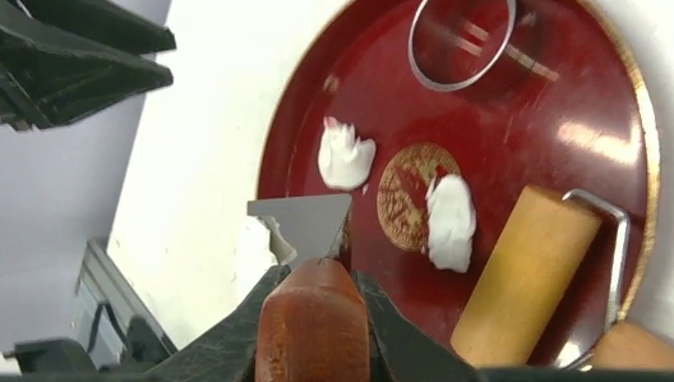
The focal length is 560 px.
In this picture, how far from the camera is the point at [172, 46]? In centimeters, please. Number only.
36.9
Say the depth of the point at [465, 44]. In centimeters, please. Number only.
35.7
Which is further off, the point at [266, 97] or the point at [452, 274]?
point at [266, 97]
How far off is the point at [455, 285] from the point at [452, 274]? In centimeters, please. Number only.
0.7
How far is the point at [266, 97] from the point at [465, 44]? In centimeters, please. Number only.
21.8
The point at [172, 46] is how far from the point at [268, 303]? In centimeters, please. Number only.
31.1
